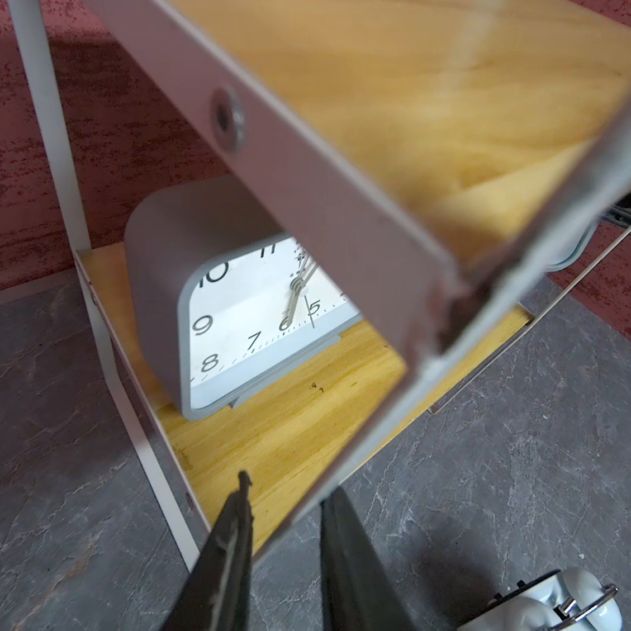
fingertips to the grey clock under 4 centimetres?
no
The grey casing — how much sideways and how much up or down to line up (cm)?
2.7 centimetres left, 4.5 centimetres up
Determine the axial distance between the fingertips and the grey casing. Give it in cm.
6.6 centimetres
